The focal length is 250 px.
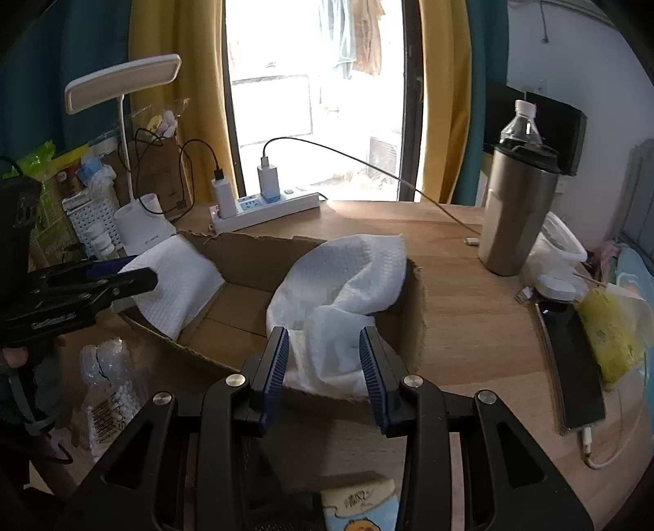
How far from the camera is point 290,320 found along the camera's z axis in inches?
6.96

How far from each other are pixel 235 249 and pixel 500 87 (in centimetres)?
164.1

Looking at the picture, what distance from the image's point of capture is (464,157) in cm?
83.2

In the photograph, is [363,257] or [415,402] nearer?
[415,402]

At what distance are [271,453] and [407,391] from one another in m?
0.137

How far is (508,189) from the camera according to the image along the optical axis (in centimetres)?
21.5

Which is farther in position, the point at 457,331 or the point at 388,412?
the point at 457,331

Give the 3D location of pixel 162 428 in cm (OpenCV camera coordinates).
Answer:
(-4.6, 4.6, 5.0)

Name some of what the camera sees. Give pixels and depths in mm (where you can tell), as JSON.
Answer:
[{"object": "open cardboard box", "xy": [253, 257], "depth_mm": 251}, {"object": "tissue pack", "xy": [360, 507]}, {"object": "steel tumbler", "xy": [515, 213], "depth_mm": 219}, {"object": "power strip", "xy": [265, 208], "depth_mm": 398}]

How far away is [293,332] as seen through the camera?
156 mm

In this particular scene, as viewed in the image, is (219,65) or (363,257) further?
(219,65)

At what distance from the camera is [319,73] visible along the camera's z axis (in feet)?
3.964

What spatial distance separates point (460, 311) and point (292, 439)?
20.7 centimetres

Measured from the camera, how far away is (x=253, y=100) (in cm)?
134.3

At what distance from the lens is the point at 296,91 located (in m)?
1.299

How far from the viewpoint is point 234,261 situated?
0.858 ft

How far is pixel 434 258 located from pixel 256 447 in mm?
295

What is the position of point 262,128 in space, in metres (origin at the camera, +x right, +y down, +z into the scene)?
(-0.405, -0.928, 1.470)
